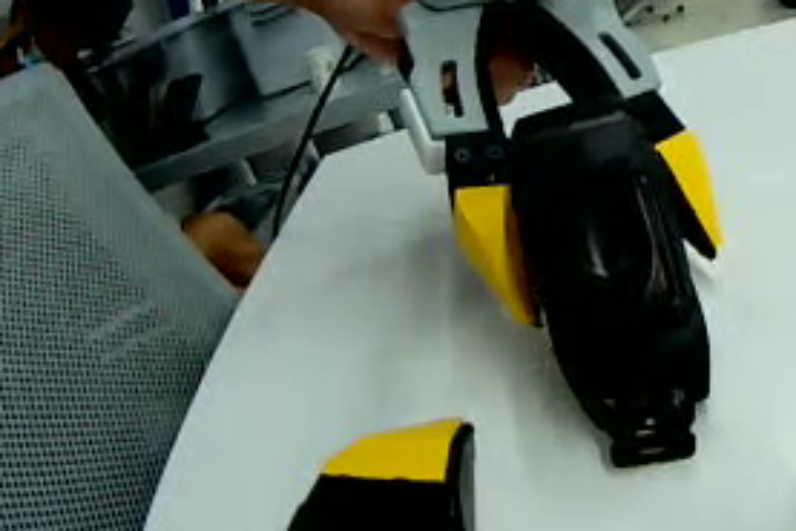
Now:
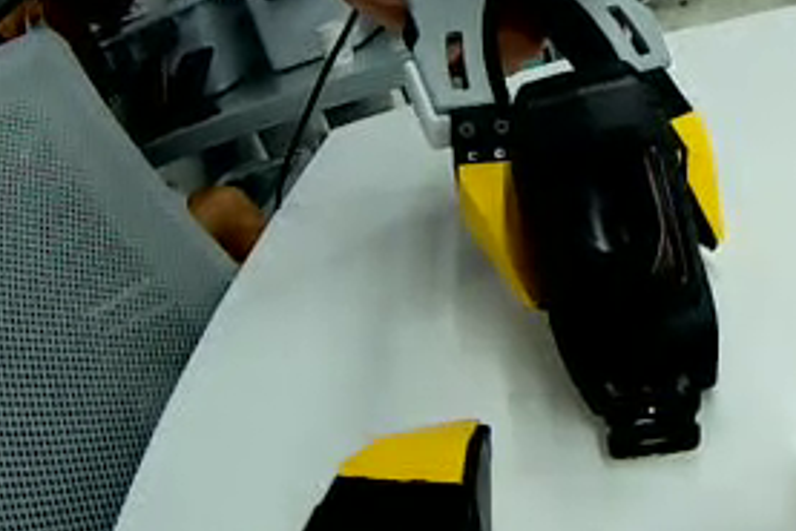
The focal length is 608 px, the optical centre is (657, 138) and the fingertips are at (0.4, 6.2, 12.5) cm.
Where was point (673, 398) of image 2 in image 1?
[669, 410]
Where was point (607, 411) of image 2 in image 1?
[609, 424]
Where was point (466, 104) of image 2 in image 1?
[461, 131]
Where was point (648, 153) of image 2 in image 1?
[638, 183]
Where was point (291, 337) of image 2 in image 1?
[294, 361]
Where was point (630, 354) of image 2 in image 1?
[627, 370]
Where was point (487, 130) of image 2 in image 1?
[481, 156]
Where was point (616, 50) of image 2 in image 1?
[608, 75]
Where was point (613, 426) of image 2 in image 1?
[615, 438]
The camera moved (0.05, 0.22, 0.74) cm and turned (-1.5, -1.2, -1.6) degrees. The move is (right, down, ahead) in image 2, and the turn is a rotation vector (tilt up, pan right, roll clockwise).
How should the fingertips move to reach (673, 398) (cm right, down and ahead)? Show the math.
In image 1: (669, 410)
Lens distortion: too large to triangulate
Estimated depth ≈ 14.8 cm
Right of the camera ≈ 0.4 cm
Down from the camera ≈ 6.8 cm
From the fingertips = (right, down, depth) − fingertips = (0.4, 6.8, 14.8) − (0.4, 6.2, 12.5) = (0.0, 0.6, 2.3) cm
Between the fingers? no
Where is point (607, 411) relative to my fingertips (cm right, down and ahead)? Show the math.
In image 1: (609, 424)
Lens distortion: too large to triangulate
Estimated depth ≈ 14.9 cm
Right of the camera ≈ -1.3 cm
Down from the camera ≈ 7.2 cm
From the fingertips = (right, down, depth) − fingertips = (-1.3, 7.2, 14.9) − (0.4, 6.2, 12.5) = (-1.7, 1.0, 2.4) cm
Between the fingers? no
